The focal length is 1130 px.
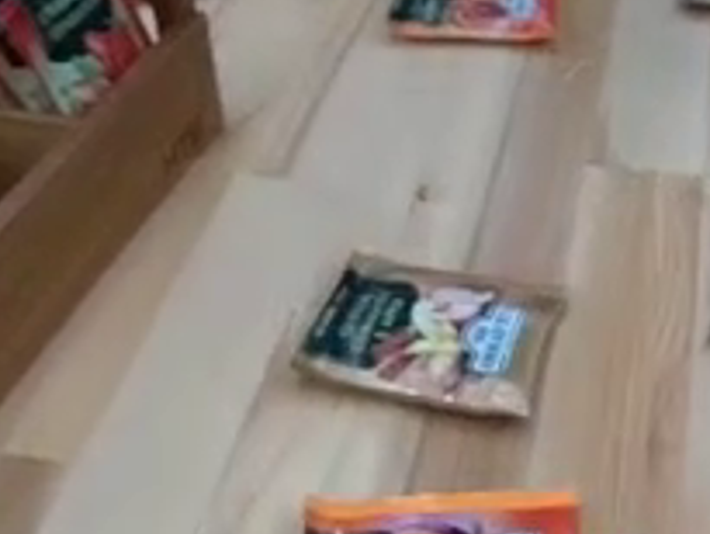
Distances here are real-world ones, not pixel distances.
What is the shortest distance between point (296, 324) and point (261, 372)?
24mm

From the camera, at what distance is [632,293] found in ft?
1.219

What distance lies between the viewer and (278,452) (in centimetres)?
32.9

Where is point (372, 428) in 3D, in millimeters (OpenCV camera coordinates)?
(6, 48, 333)

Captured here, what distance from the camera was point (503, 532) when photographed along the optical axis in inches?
11.58

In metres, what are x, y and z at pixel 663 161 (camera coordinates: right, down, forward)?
(0.118, -0.040, 0.430)

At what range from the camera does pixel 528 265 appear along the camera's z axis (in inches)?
15.24

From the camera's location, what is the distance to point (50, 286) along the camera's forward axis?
1.215 feet

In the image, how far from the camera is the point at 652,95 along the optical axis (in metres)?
0.467

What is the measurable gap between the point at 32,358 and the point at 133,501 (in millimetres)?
72

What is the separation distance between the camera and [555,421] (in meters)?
0.330

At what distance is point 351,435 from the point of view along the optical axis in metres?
0.331

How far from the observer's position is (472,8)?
0.534m

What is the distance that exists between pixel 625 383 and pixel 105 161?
18.9cm

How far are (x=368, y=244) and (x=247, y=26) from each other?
17.7cm

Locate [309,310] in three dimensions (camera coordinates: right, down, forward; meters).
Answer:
(-0.014, 0.015, 0.377)

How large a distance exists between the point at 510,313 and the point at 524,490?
0.073 m

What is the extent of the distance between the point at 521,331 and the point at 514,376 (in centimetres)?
2.0
